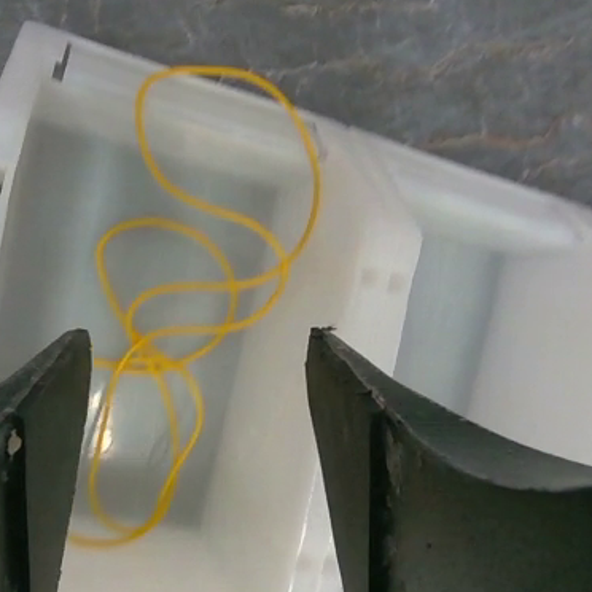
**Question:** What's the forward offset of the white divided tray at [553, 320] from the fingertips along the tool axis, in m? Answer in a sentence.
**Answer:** Moving straight along its axis, the tool tip reaches the level of the white divided tray at [553, 320] after 0.063 metres.

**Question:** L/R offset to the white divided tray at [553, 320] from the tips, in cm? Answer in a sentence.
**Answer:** For the fingers to line up with the white divided tray at [553, 320], the hand should shift 14.6 centimetres to the right.

